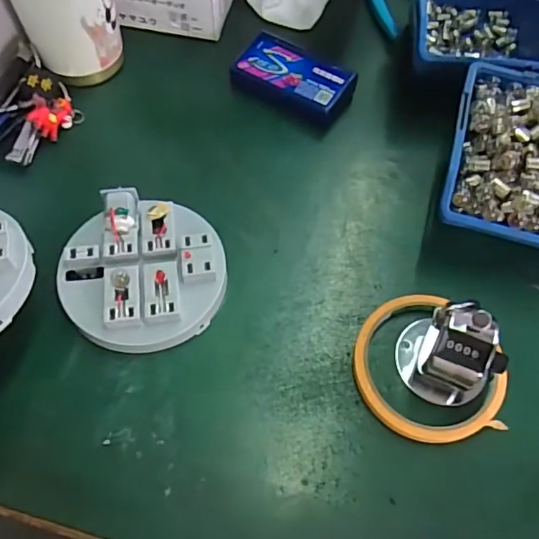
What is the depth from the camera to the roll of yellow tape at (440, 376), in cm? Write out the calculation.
Edge pixels: (353, 369), (507, 369)
Physical span across the line of sight ≈ 9.4 cm
Span in pixels = 507 − 353 = 154 px
Focal length ≈ 520 px
Depth = focal length × physical span / span in pixels = 520 × 9.4 / 154 = 31.7 cm
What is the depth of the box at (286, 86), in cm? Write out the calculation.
Edge pixels: (241, 53), (347, 105)
Physical span across the line of sight ≈ 9.5 cm
Span in pixels = √((347 − 241)² + (105 − 53)²) = 118 px
Depth = focal length × physical span / span in pixels = 520 × 9.5 / 118 = 41.9 cm
